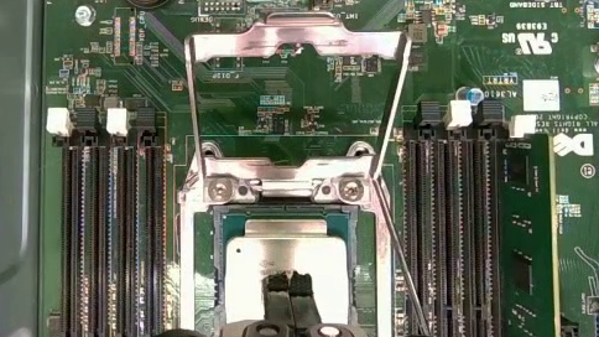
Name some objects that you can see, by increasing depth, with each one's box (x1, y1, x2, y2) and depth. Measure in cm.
- black memory slot: [403, 140, 422, 333], 17.6 cm
- black memory slot: [145, 146, 166, 336], 17.9 cm

